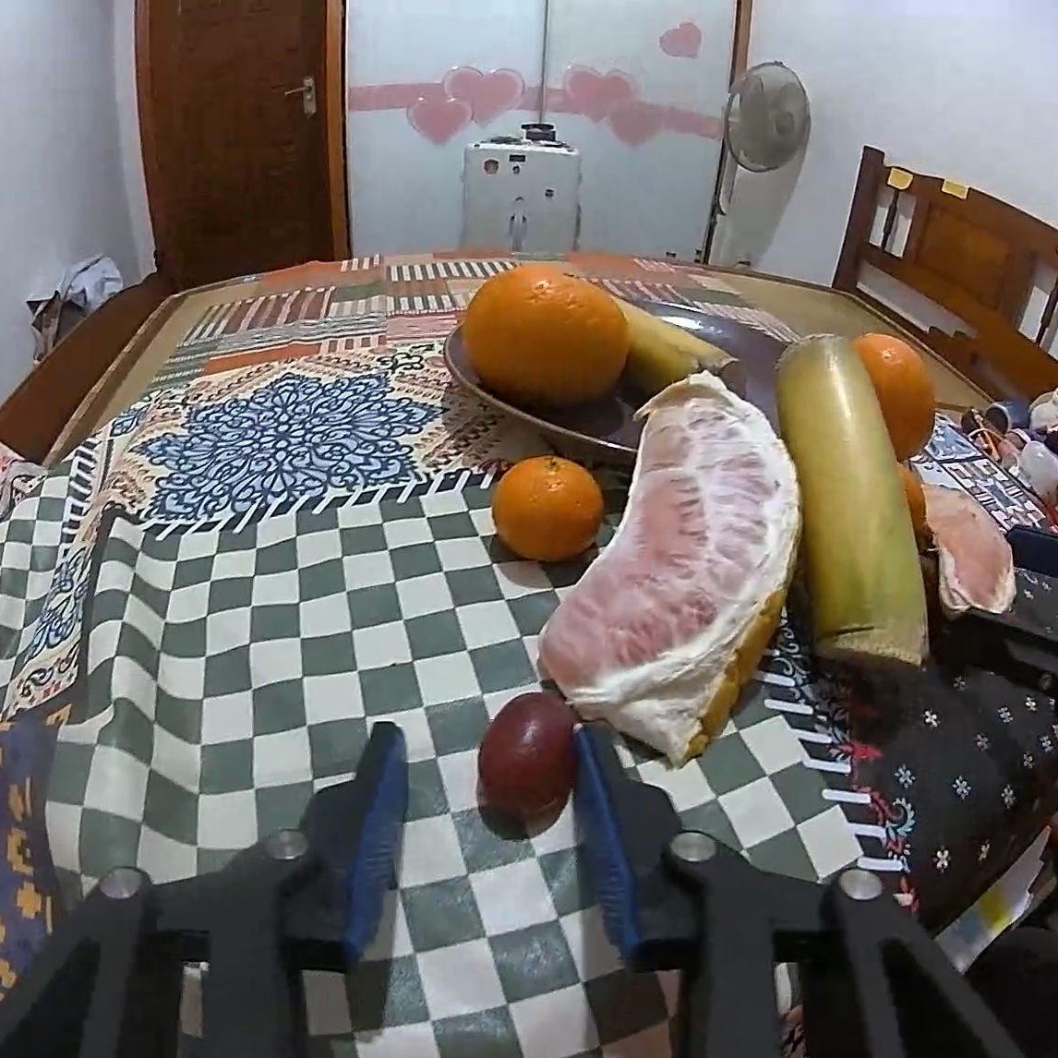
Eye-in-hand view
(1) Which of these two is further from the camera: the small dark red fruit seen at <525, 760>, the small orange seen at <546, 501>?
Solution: The small orange.
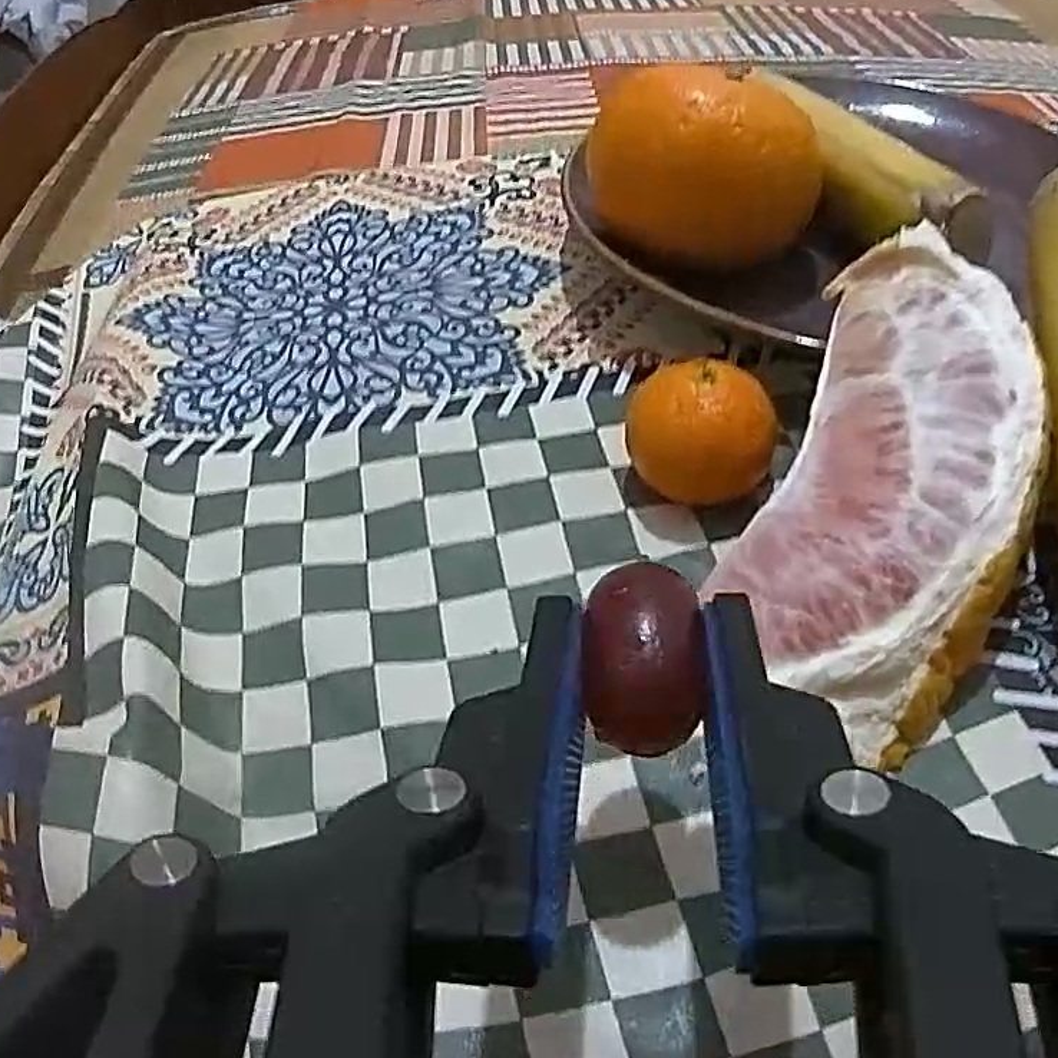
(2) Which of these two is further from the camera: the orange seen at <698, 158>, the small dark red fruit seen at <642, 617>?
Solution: The orange.
